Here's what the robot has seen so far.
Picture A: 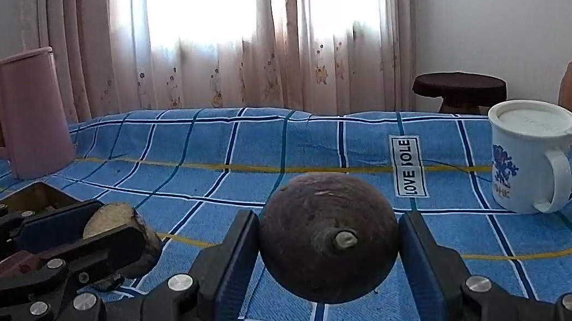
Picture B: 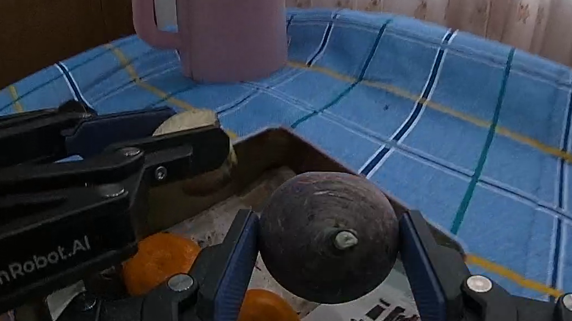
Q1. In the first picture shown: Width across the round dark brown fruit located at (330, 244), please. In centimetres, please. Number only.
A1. 4.7

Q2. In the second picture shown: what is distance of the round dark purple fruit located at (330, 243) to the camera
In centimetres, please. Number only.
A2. 9.7

